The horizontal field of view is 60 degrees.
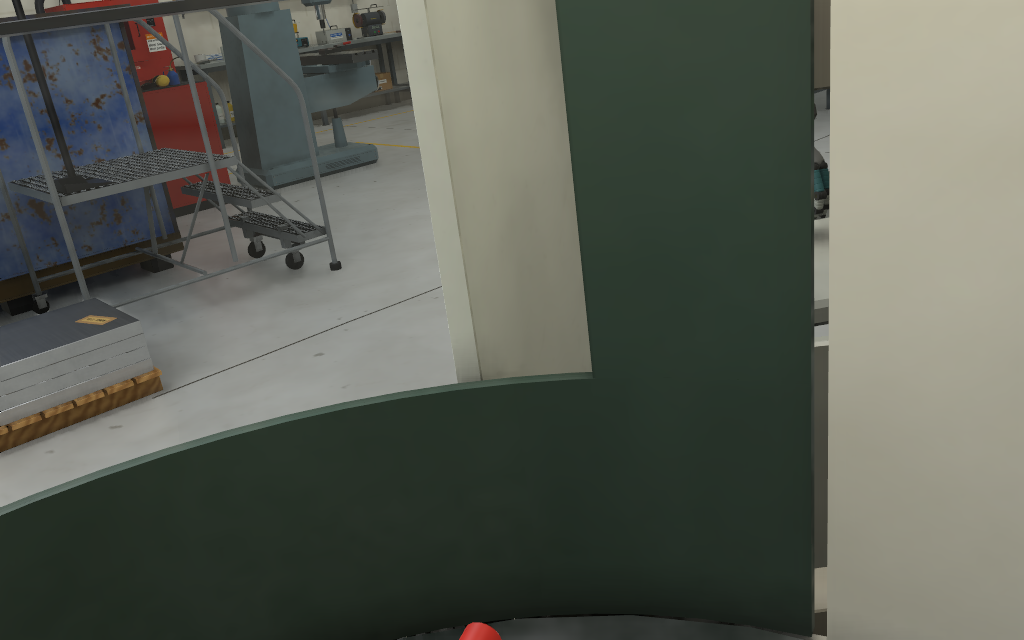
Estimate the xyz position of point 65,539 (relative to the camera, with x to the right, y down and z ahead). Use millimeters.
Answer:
(-303, 149, 596)

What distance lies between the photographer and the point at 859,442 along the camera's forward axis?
563 mm

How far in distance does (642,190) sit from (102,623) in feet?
1.592

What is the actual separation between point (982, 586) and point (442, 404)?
0.378 metres

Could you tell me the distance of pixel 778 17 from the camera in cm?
52.0

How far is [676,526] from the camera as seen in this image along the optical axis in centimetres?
68.1

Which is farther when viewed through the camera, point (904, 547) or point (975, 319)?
point (904, 547)

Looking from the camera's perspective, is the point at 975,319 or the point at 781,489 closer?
the point at 975,319

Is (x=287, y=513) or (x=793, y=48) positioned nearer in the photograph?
(x=793, y=48)

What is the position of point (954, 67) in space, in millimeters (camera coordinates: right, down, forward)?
(230, -131, 456)

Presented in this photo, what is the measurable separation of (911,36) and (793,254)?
153 mm

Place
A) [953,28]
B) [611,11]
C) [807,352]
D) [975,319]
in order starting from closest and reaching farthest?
[953,28], [975,319], [611,11], [807,352]

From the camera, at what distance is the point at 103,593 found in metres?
0.620

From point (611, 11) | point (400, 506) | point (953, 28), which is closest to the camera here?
point (953, 28)

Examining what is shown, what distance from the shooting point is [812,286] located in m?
0.577

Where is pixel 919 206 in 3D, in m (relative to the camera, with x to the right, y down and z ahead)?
(0.228, -0.063, 0.491)

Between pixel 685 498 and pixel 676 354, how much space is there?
12.0 centimetres

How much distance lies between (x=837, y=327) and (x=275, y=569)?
1.469ft

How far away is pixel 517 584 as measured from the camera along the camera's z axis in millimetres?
723

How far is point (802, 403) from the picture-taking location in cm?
60.5

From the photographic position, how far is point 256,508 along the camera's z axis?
658 millimetres

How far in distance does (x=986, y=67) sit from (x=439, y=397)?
410mm

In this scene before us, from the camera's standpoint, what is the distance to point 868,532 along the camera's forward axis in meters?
0.583
